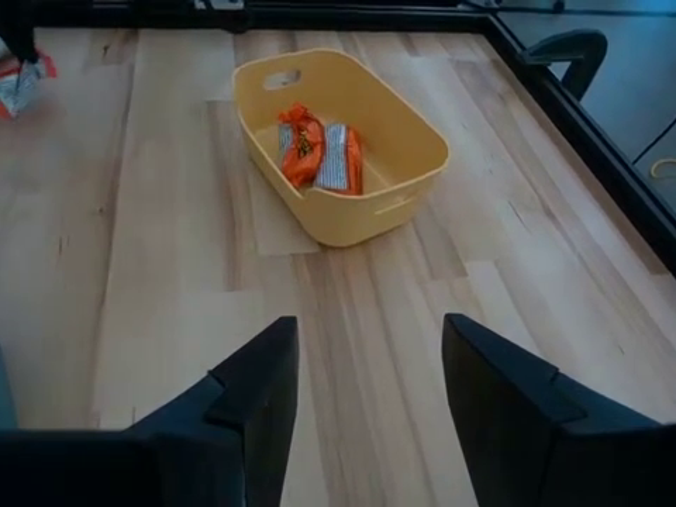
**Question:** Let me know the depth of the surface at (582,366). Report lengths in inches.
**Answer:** 11.0

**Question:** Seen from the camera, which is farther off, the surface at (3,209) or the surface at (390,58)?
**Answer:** surface at (390,58)

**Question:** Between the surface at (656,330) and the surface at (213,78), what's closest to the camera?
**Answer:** surface at (656,330)

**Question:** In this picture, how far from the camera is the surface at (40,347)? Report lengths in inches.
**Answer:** 9.4

